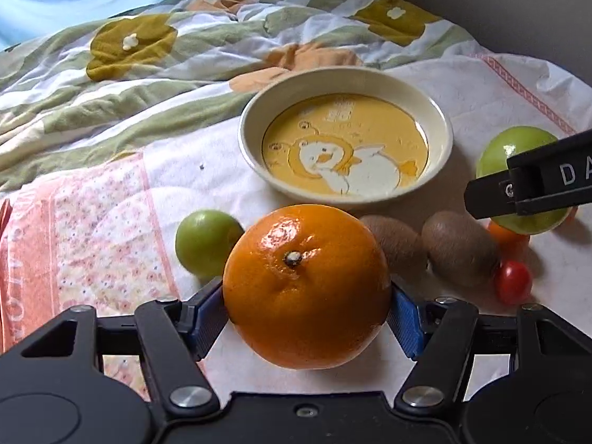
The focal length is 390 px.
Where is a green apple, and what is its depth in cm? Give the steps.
Pixel: (206, 237)
Edges: (189, 271), (220, 211)
Span in the image = √((220 − 189)² + (271 − 211)²) = 68 px
Actual span ≈ 4.9 cm
Depth = focal length × actual span ÷ span in the image = 390 × 4.9 ÷ 68 = 28.1 cm
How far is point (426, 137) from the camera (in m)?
0.380
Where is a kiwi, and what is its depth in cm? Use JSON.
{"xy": [464, 253], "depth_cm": 26.6}
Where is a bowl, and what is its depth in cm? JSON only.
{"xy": [273, 100], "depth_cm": 41.0}
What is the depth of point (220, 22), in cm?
88.8
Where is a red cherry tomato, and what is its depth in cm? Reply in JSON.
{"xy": [513, 281], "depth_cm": 25.6}
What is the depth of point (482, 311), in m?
0.266
